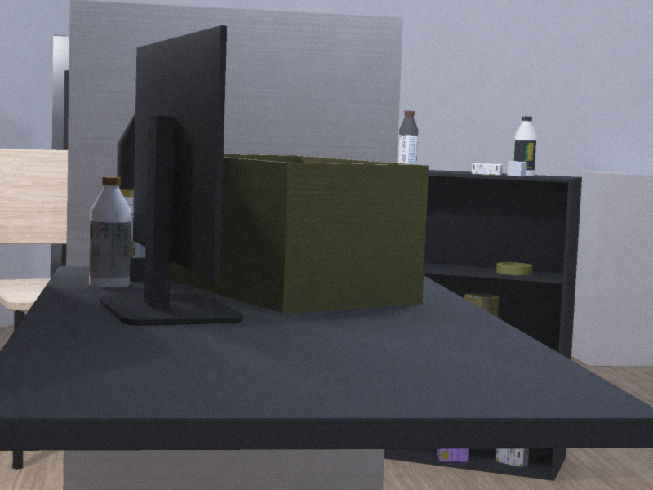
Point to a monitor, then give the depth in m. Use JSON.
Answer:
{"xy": [178, 178], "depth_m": 1.589}

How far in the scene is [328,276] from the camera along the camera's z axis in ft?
5.65

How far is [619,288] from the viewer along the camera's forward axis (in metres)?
4.77

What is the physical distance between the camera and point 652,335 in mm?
4811

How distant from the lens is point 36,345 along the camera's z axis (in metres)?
1.38

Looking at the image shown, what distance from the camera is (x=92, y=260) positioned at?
6.182 ft

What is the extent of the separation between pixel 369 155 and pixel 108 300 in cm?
96.6

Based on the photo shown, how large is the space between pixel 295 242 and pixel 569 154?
3.52 metres

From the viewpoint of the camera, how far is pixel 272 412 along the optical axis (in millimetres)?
1098

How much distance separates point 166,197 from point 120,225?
288mm

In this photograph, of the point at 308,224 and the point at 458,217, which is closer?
the point at 308,224

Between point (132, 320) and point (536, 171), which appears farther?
point (536, 171)

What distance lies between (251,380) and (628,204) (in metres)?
3.76

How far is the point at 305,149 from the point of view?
2490mm

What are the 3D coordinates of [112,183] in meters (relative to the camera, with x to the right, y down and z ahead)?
(-0.350, -0.101, 1.880)

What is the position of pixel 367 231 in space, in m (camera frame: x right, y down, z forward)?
(0.063, -0.021, 1.753)

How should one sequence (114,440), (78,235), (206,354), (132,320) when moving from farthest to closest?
(78,235) → (132,320) → (206,354) → (114,440)

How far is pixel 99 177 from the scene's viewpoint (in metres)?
2.43
